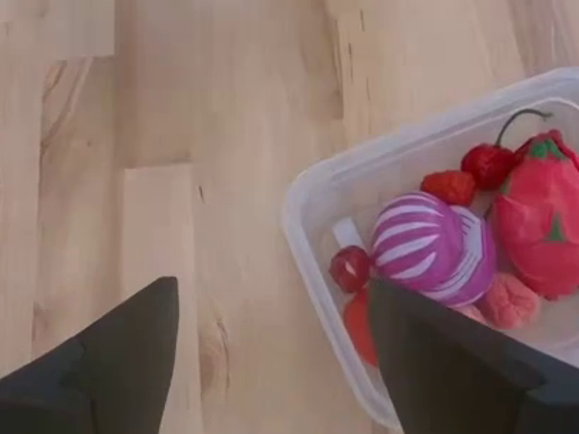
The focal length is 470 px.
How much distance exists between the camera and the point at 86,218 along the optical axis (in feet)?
0.844

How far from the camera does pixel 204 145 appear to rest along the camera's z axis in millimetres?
272

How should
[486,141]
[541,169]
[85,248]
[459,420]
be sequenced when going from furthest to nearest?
1. [486,141]
2. [85,248]
3. [541,169]
4. [459,420]

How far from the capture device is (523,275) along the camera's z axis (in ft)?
0.770

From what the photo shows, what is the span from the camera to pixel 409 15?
30.1 cm

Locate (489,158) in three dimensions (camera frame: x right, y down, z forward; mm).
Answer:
(101, -30, 250)

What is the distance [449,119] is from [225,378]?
19.4 centimetres

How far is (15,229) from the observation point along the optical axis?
0.831 feet

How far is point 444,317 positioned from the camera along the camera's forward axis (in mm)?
86

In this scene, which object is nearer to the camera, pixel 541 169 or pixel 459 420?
pixel 459 420

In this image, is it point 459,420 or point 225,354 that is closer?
point 459,420

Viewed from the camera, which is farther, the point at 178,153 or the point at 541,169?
the point at 178,153

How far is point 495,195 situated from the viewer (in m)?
0.256

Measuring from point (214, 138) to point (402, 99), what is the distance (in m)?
0.114

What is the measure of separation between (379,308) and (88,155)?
22.3cm

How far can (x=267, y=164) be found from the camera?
0.271m

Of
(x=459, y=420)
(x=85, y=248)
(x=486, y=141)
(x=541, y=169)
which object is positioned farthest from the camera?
(x=486, y=141)

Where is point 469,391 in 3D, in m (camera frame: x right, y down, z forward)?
(0.026, 0.026, 0.072)

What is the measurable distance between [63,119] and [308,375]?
0.208 metres

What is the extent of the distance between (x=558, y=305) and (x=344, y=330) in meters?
0.113

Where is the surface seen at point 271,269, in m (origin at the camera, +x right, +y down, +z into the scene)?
(-0.011, 0.029, 0.256)

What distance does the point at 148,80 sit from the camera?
0.281 metres

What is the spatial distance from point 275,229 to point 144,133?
0.099 metres
